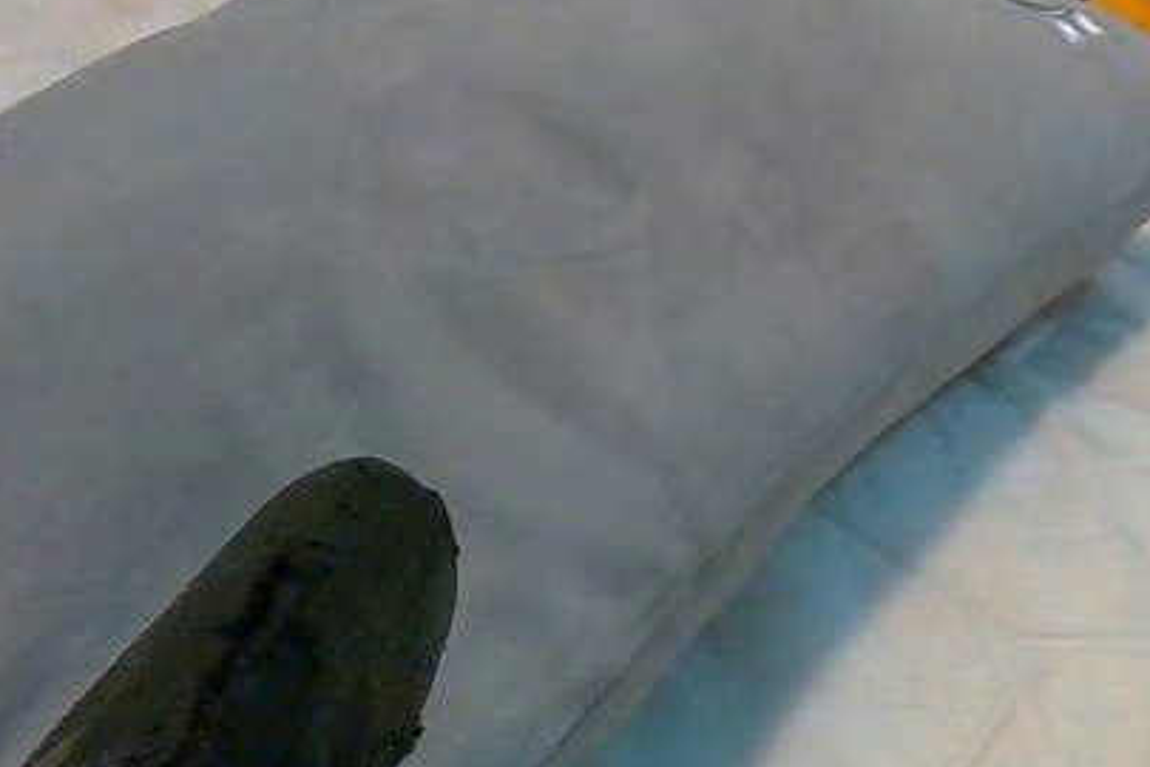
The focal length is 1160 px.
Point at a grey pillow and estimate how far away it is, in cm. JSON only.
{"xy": [589, 211], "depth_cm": 22.6}
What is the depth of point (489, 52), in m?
0.24
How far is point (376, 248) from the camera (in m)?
0.20
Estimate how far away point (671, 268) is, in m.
0.23
